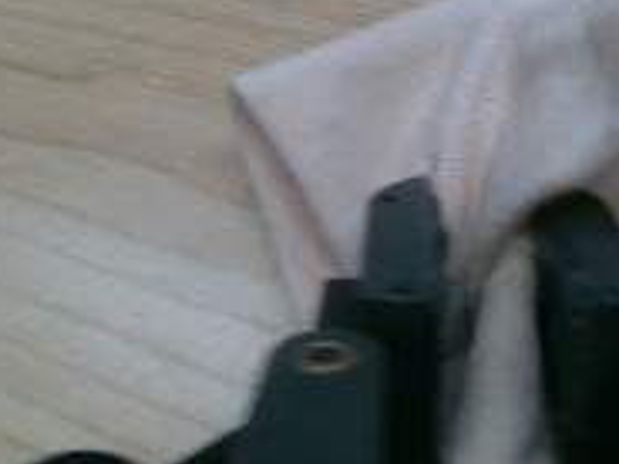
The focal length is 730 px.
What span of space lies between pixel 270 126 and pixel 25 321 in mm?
52

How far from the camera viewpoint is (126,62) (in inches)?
5.97

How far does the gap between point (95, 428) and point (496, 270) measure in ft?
0.212

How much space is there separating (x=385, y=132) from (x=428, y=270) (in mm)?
34

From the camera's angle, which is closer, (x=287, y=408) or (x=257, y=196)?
(x=287, y=408)

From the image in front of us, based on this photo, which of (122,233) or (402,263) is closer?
(402,263)

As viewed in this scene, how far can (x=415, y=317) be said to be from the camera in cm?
7.4

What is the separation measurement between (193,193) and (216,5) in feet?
0.153

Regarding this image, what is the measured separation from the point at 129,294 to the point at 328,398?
67 millimetres

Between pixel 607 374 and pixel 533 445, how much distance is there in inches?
0.53

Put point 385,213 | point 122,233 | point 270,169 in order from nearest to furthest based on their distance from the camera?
point 385,213, point 270,169, point 122,233

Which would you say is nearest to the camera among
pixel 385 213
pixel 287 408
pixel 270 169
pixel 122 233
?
pixel 287 408

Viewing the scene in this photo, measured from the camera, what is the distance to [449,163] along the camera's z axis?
0.094 meters

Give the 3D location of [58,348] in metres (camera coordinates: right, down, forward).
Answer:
(-0.039, 0.018, 0.123)

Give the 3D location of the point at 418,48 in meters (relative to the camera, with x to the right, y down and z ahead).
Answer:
(0.017, -0.028, 0.111)

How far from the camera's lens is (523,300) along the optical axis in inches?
3.38

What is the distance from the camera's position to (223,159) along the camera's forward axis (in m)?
0.132

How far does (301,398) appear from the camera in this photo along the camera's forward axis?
6.6 centimetres

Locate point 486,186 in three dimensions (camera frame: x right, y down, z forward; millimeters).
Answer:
(23, -6, 92)

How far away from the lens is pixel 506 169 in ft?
0.300

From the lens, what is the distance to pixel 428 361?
0.245 feet

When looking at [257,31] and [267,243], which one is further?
[257,31]

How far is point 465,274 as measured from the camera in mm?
89
